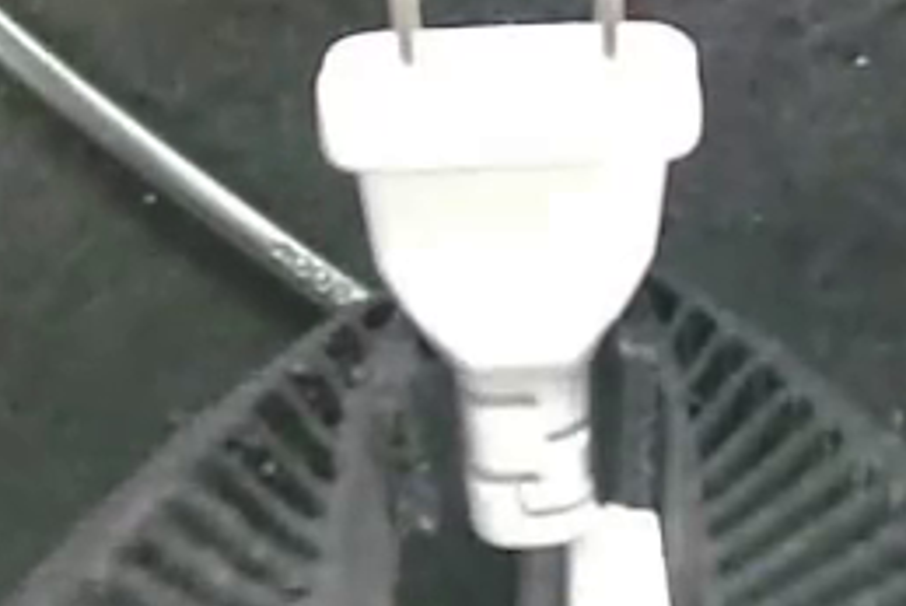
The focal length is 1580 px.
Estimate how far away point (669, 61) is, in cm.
11.2
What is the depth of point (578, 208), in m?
0.112
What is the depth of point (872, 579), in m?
0.095
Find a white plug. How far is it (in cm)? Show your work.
Location: (508, 152)
Edges: (320, 124), (658, 214)
Size in the image = sqrt((658 - 320)**2 + (214 - 124)**2) = 350 px
Actual size ~ 2.5 cm
Distance = focal length * actual size / size in the image = 1580 * 2.5 / 350 = 11.3 cm
